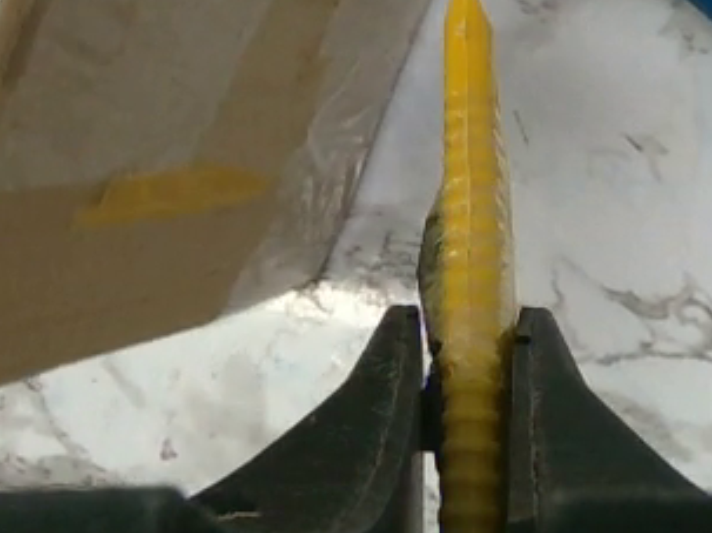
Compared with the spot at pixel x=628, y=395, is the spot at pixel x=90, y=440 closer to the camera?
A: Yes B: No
B
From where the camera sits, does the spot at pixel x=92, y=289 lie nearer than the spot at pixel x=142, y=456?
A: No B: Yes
B
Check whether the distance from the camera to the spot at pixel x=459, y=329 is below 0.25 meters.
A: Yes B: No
A
